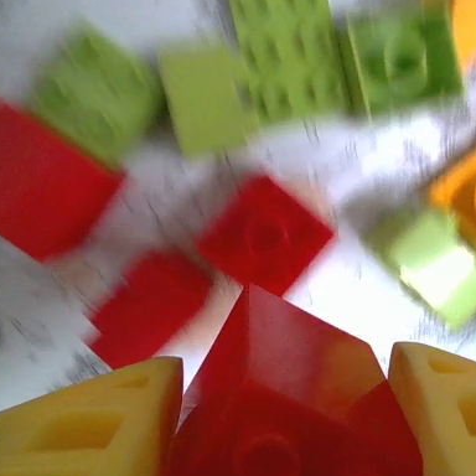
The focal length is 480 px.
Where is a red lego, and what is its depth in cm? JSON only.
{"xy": [267, 238], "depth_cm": 14.6}
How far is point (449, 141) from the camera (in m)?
0.170
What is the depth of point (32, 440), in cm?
6.3
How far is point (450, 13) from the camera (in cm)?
14.5
